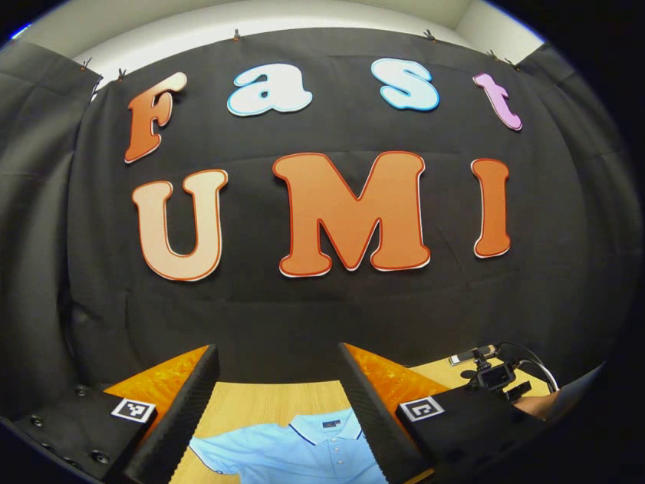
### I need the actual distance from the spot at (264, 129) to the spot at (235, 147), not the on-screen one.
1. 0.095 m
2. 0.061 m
1

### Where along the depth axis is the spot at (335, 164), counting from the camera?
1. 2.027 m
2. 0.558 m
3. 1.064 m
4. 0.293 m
2

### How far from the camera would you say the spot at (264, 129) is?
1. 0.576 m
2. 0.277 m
1

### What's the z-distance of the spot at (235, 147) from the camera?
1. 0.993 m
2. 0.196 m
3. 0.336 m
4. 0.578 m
4

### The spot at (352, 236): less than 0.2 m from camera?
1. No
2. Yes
1

